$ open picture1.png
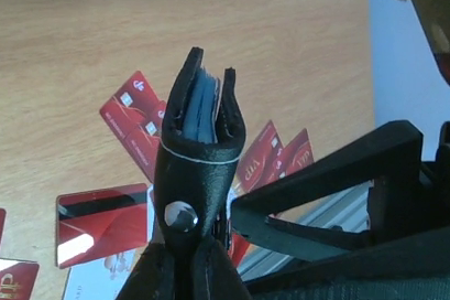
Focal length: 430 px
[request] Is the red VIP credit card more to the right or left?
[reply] left
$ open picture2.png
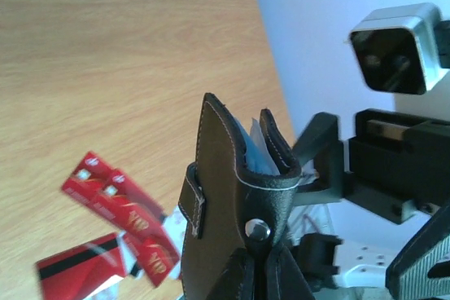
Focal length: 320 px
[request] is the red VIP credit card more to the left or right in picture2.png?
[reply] left
